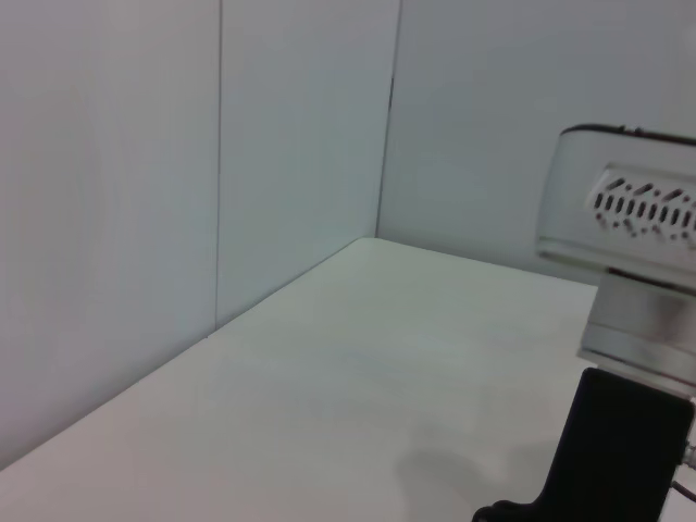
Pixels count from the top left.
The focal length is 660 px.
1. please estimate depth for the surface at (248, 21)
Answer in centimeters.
I'd say 57.5 centimeters.
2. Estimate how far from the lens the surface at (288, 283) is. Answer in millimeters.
It's roughly 782 millimeters from the lens.
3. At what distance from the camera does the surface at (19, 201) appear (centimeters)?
41.0 centimeters.
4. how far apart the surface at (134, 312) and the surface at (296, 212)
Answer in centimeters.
26.3 centimeters or so.
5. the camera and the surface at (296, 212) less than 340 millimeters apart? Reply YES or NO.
NO
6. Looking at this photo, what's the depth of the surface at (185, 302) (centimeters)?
About 60.0 centimeters from the camera.
